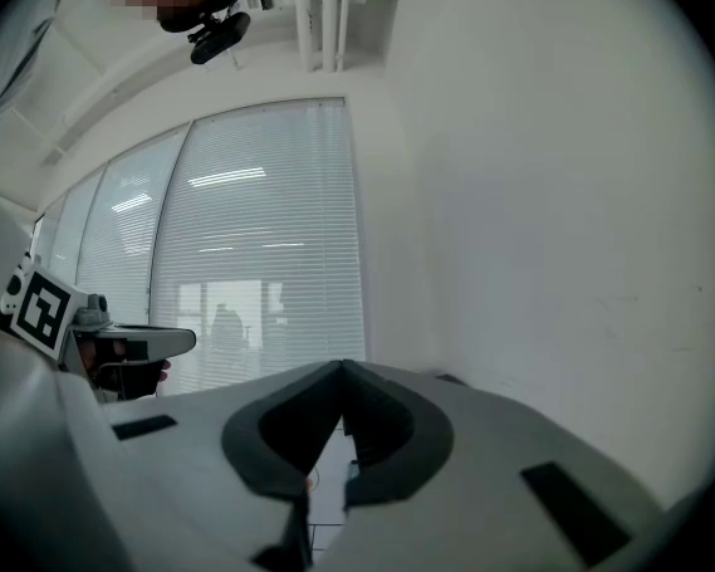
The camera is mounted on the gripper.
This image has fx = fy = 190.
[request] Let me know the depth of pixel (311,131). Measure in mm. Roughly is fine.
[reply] Estimated at 821 mm.
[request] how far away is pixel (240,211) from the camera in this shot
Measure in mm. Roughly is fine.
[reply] It's 748 mm away.
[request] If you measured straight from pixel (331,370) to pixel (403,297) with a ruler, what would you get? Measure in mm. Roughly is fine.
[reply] 688 mm or so.
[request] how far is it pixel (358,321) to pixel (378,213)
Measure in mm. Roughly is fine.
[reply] 463 mm
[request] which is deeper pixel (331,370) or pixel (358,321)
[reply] Pixel (358,321) is the farther one.
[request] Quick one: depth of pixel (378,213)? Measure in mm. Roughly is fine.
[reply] The depth is 780 mm.
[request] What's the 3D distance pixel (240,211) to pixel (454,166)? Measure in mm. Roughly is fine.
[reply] roughly 898 mm
